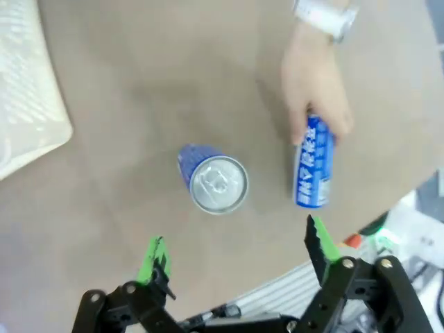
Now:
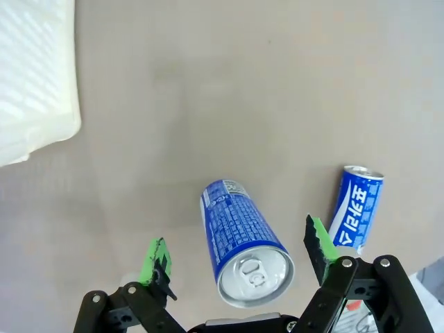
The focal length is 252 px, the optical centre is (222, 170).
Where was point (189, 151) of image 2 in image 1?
[160, 131]
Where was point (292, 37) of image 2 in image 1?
[214, 28]
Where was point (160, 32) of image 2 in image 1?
[118, 52]
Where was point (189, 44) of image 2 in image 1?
[141, 54]
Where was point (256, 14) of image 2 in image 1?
[183, 20]
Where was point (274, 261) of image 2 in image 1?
[227, 169]
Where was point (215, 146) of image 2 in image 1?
[178, 122]
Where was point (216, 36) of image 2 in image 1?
[158, 44]
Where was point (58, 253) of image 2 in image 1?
[78, 247]
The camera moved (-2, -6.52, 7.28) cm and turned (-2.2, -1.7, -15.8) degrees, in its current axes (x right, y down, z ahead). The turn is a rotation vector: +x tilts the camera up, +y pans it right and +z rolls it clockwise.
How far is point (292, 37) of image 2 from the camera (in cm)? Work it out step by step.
Same point in image 1: (214, 28)
Lens distortion: too large to triangulate
Depth ≈ 23.7 cm
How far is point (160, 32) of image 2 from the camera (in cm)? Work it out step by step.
Same point in image 1: (118, 52)
Lens distortion: too large to triangulate
Depth ≈ 21.6 cm
